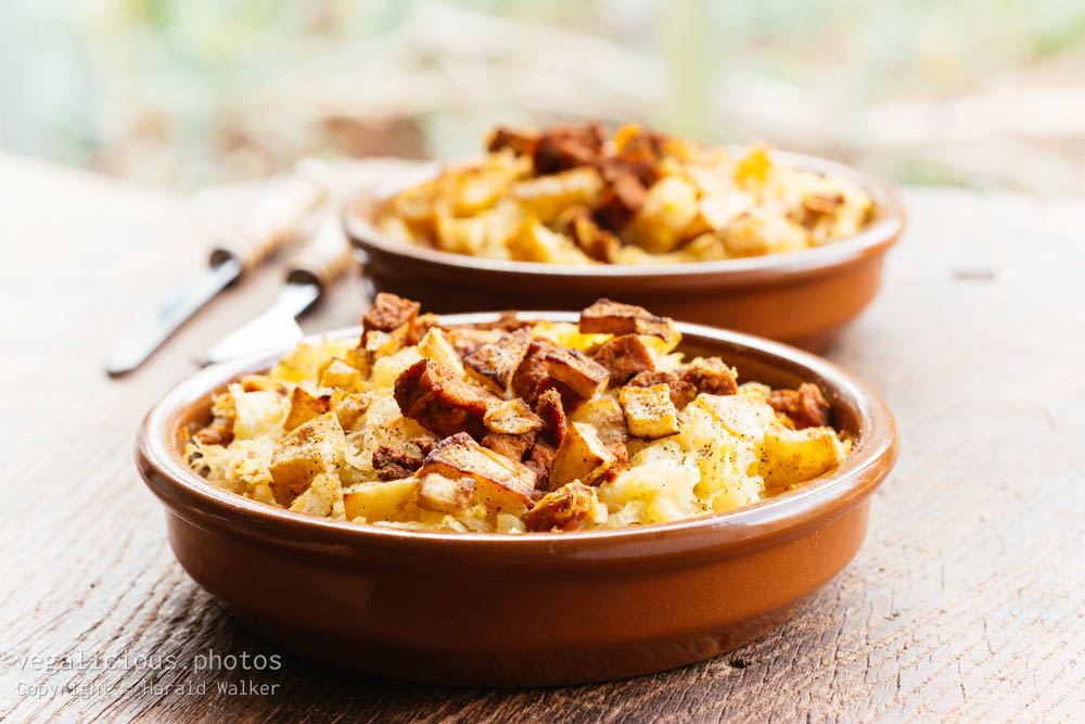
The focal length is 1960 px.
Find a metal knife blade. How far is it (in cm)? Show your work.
Location: (168, 317)
Endpoints: (105, 370), (239, 259)
Apparent size = sqrt((239 - 105)**2 + (370 - 259)**2) = 174 px
Actual size ~ 5.5 cm
Distance = focal length * actual size / apparent size = 1960 * 5.5 / 174 = 62.0 cm
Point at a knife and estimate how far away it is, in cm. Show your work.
Location: (222, 265)
Endpoints: (107, 371), (318, 176)
Apparent size = sqrt((318 - 107)**2 + (371 - 176)**2) = 287 px
Actual size ~ 10.1 cm
Distance = focal length * actual size / apparent size = 1960 * 10.1 / 287 = 69.0 cm
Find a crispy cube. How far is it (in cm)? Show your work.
Location: (484, 472)
Endpoints: (433, 448), (531, 496)
Apparent size = sqrt((531 - 433)**2 + (496 - 448)**2) = 109 px
Actual size ~ 2.1 cm
Distance = focal length * actual size / apparent size = 1960 * 2.1 / 109 = 37.8 cm
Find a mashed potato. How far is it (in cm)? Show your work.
Location: (508, 442)
Endpoints: (193, 436), (844, 442)
Apparent size = sqrt((844 - 193)**2 + (442 - 436)**2) = 651 px
Actual size ~ 13.4 cm
Distance = focal length * actual size / apparent size = 1960 * 13.4 / 651 = 40.3 cm
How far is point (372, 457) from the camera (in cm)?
39.9
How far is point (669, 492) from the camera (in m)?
0.385
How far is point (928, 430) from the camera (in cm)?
53.5
